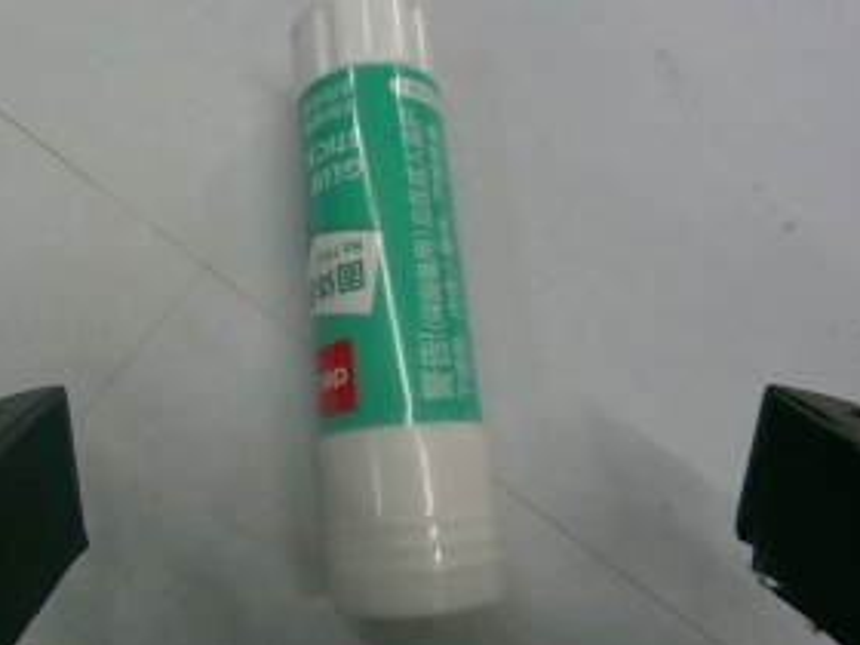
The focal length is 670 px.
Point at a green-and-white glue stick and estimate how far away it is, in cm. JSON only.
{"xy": [394, 308], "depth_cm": 10.1}
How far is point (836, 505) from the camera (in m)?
0.07
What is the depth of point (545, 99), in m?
0.13
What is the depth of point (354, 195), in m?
0.10
